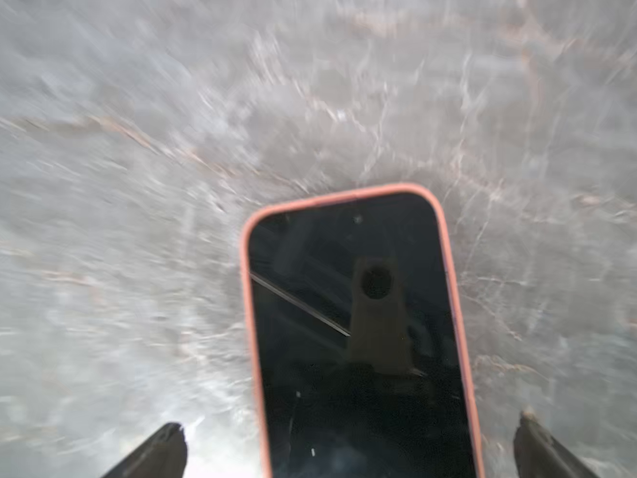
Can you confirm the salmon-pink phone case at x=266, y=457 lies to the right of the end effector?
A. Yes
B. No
B

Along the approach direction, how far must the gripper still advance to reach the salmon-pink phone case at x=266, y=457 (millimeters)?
13 millimeters

